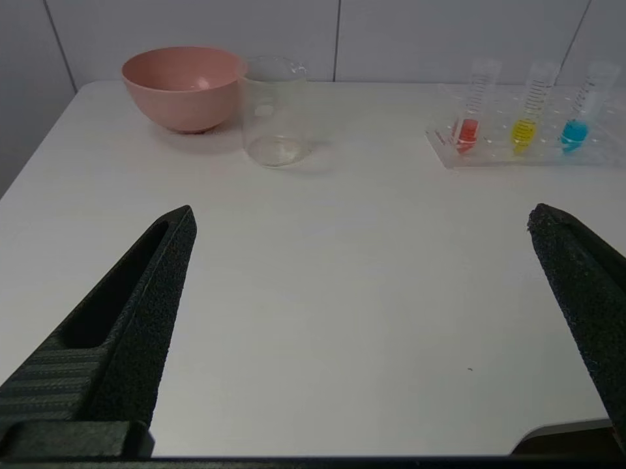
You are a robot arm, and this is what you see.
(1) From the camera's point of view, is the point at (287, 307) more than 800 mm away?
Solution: no
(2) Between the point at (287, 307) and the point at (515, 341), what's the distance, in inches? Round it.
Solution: roughly 7 in
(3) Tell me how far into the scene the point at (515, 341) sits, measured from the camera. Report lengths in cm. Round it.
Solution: 33 cm or so.
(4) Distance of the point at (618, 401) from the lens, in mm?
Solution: Maybe 78 mm.
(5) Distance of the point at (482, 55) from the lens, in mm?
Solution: Somewhere near 682 mm.
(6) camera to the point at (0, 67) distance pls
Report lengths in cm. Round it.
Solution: Close to 63 cm.
